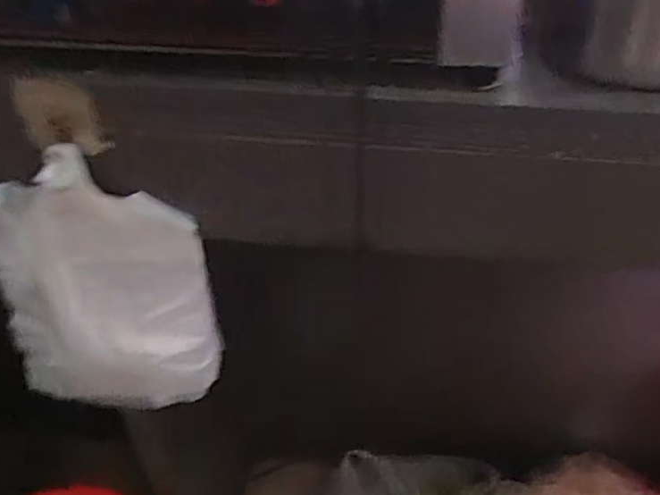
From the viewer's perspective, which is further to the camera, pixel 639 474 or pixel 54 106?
pixel 639 474

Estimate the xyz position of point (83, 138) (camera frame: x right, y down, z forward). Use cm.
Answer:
(-18.8, -8.3, 45.4)

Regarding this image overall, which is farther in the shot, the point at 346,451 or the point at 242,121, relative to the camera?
the point at 346,451

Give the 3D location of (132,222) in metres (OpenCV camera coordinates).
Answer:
(-0.159, -0.020, 0.479)

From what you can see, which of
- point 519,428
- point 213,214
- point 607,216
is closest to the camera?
point 607,216

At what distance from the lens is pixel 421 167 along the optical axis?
16.94 inches

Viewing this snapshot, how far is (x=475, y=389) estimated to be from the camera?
0.867 m

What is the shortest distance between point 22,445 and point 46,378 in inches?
13.23

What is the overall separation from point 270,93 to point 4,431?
0.653 meters

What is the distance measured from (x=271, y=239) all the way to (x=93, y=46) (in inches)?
7.64

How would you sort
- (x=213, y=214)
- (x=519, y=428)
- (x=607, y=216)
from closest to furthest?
(x=607, y=216), (x=213, y=214), (x=519, y=428)

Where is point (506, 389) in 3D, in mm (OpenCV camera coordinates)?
(271, 216, 873)

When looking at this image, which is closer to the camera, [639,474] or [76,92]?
[76,92]

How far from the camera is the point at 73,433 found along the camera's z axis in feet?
2.707

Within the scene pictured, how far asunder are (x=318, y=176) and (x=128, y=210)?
157 mm

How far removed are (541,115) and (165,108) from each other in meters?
0.268

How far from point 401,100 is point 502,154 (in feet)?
0.274

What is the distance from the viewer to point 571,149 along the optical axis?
40.2cm

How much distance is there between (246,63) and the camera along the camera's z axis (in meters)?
0.414

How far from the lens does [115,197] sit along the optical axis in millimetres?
471

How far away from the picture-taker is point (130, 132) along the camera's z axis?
44.6 centimetres

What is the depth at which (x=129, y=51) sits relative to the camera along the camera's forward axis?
0.425 m

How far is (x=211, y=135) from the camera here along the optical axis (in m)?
0.438
